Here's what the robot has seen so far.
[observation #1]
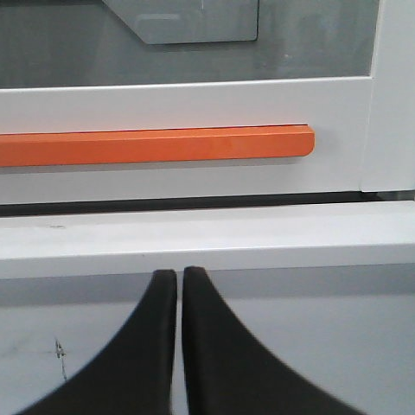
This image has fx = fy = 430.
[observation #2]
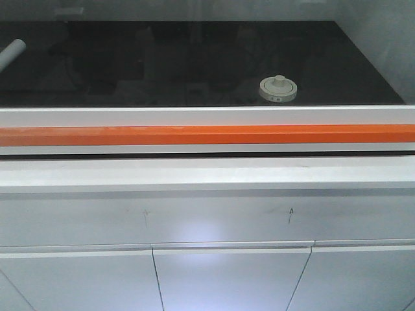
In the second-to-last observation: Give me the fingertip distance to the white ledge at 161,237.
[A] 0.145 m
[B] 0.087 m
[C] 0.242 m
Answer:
C
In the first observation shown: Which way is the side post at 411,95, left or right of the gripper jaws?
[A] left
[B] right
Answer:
B
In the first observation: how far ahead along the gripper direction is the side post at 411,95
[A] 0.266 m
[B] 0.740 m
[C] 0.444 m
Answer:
A
